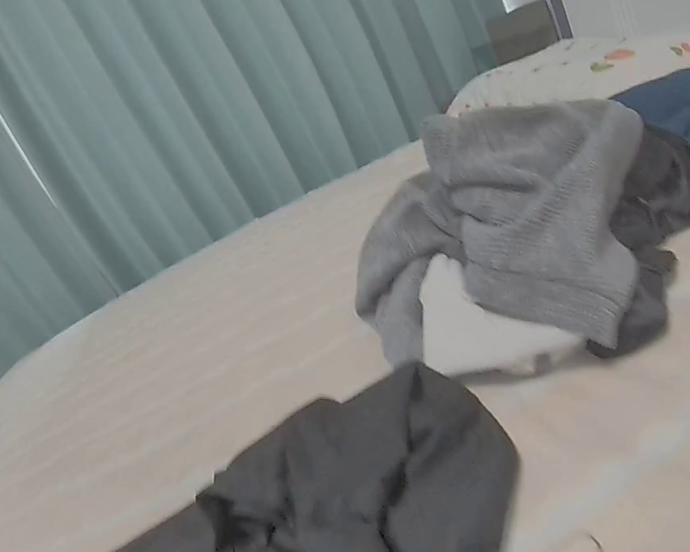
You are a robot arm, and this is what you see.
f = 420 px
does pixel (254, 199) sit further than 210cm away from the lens no
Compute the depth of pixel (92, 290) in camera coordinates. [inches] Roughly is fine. 57in or so.
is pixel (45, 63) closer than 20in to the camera no
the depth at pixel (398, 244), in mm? Depth: 323mm.
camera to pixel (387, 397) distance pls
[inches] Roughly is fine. Looks like 9in.
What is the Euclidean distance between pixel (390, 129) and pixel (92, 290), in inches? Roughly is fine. About 48in, straight-line.
